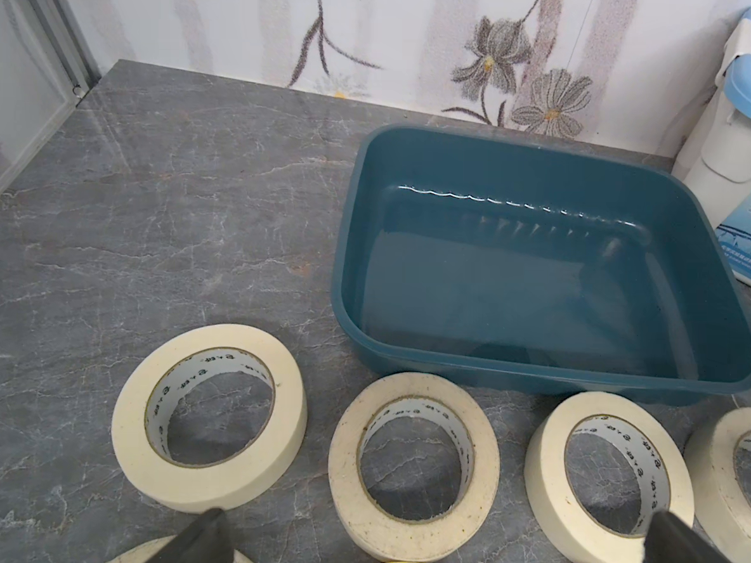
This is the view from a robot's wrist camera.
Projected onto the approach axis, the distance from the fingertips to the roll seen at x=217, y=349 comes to 7.7 inches.
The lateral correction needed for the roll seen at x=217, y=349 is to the left.
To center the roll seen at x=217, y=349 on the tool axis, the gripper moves 6.1 inches to the left and 3.3 inches down.
